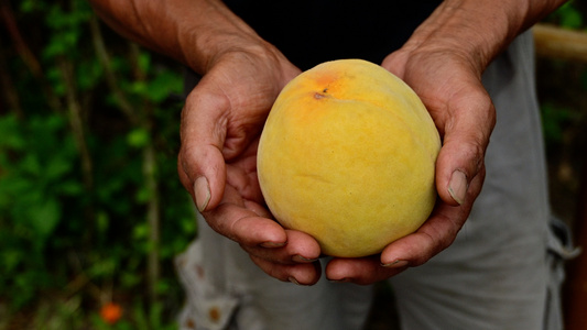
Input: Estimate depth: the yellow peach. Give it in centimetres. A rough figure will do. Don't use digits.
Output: Fifty-four centimetres
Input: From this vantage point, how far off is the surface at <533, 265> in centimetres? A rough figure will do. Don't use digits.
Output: Seventy-three centimetres
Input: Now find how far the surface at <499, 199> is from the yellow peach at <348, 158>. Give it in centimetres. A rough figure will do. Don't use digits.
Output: Twenty-two centimetres
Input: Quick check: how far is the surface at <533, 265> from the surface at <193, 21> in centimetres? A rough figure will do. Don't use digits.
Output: Thirty-two centimetres
